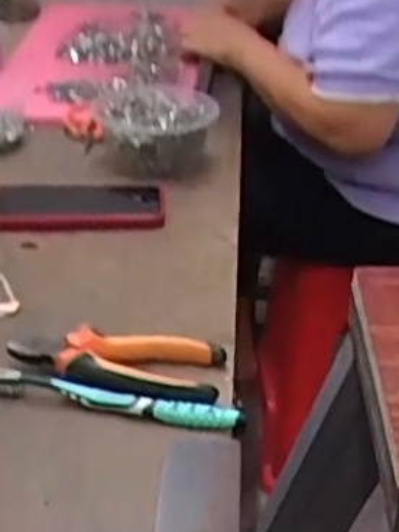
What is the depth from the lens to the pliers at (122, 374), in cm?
60.5
